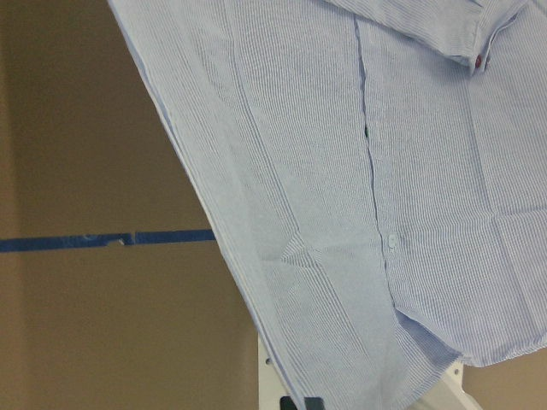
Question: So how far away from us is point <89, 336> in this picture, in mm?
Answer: It's 313 millimetres away.

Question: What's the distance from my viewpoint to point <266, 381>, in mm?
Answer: Depth: 374 millimetres.

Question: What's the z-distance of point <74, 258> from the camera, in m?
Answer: It's roughly 0.30 metres from the lens.

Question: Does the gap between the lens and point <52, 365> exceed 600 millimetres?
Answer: No

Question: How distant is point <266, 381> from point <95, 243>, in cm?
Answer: Straight line: 20 centimetres.

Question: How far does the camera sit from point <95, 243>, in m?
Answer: Its depth is about 0.31 metres.

